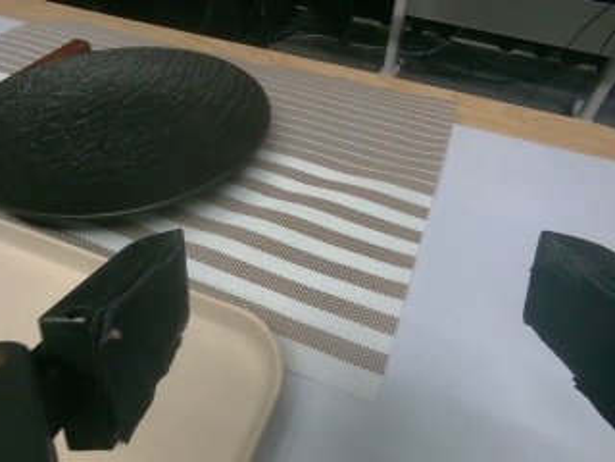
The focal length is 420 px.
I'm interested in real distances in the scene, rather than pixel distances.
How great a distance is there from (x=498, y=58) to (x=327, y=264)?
1939mm

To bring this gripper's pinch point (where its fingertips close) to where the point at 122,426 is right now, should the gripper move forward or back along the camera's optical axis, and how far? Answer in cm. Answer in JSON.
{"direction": "back", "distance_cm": 4.6}

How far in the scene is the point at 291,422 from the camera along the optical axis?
0.598 feet

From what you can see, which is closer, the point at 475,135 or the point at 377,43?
the point at 475,135

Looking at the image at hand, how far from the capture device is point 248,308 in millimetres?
219

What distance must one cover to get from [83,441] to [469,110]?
0.417 meters

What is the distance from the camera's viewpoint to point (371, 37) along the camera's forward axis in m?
1.943

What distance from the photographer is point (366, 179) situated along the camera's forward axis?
295 mm

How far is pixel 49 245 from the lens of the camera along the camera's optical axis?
0.744 ft

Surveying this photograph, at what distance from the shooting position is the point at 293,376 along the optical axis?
196 millimetres

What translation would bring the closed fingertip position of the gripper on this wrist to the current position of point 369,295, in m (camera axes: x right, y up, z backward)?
(0.024, -0.027, -0.117)

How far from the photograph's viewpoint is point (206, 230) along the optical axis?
25.6cm

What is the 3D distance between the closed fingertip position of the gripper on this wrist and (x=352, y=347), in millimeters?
108

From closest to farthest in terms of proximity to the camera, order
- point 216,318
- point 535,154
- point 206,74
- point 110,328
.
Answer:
point 110,328 < point 216,318 < point 535,154 < point 206,74

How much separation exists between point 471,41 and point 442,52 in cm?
16.7

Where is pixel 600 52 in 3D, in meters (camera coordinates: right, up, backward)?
(0.957, 0.580, -1.338)

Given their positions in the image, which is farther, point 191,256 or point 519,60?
point 519,60

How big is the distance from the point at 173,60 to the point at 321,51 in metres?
1.613

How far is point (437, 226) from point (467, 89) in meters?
1.573

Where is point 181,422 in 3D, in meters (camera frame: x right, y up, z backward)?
(-0.054, -0.082, -0.178)

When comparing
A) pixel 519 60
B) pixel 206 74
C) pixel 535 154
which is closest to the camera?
pixel 535 154

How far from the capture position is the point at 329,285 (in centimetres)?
23.2

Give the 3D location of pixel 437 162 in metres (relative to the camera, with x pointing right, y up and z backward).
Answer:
(0.098, 0.051, -0.312)

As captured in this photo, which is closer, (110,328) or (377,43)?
(110,328)

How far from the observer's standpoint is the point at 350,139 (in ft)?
1.077

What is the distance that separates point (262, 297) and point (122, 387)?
15.9cm

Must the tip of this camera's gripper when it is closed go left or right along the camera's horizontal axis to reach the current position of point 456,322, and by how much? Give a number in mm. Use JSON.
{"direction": "right", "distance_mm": 69}
